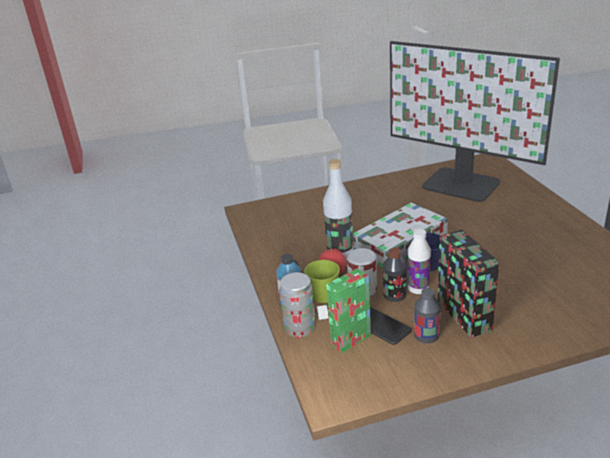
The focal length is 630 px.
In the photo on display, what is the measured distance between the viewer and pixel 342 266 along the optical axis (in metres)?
1.698

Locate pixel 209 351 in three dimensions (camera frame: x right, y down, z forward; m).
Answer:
(-0.380, 0.486, 2.517)

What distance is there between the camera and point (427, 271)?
160.3 centimetres

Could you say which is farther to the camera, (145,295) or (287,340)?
(145,295)

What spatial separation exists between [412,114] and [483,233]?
0.489 m

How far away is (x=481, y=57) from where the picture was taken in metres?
1.865

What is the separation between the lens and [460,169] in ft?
6.875

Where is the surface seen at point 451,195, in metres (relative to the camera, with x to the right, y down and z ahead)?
(0.474, -0.110, 2.054)

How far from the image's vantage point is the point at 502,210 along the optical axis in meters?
1.955

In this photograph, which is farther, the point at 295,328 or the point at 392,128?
the point at 392,128

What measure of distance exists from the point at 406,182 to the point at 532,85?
52.6 centimetres

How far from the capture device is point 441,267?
60.22 inches

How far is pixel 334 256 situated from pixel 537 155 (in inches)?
28.40

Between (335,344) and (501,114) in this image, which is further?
(501,114)

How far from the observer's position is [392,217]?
1.851 metres

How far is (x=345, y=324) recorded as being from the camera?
1432 millimetres

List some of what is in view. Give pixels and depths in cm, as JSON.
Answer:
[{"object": "box", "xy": [467, 282], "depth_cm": 142.4}, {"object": "bottle", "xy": [418, 262], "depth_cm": 158.2}]

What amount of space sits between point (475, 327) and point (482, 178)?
2.613 ft
